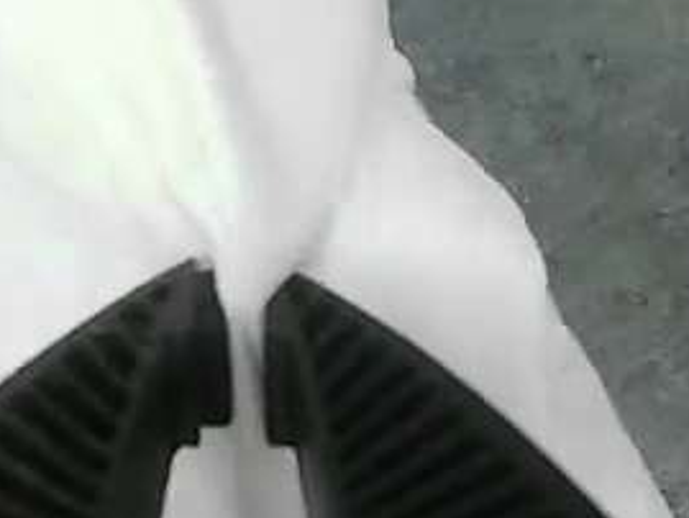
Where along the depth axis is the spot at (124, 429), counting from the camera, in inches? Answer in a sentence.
Seen from the camera, the spot at (124, 429) lies at a depth of 4.1 in.
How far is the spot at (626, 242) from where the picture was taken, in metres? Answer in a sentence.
From the lens, the spot at (626, 242) is about 0.257 m away.
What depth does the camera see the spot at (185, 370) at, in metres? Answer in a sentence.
The distance between the lens and the spot at (185, 370) is 0.119 m.
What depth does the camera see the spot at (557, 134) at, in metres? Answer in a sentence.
The estimated depth of the spot at (557, 134) from the camera is 0.240 m.
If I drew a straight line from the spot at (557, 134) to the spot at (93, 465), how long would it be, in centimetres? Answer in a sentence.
Between the spot at (557, 134) and the spot at (93, 465), the distance is 16.1 cm.
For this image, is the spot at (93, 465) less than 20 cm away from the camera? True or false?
True.
